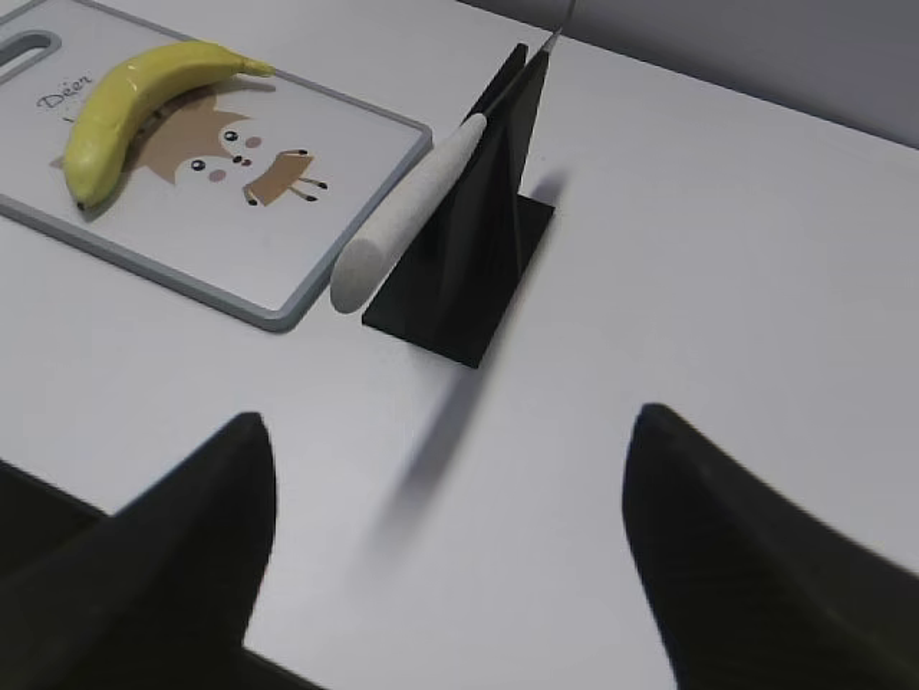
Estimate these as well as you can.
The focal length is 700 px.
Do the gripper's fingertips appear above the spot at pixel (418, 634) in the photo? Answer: yes
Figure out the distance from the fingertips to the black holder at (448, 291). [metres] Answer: 0.281
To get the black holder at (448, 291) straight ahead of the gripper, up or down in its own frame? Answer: down
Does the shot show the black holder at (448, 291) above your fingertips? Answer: yes
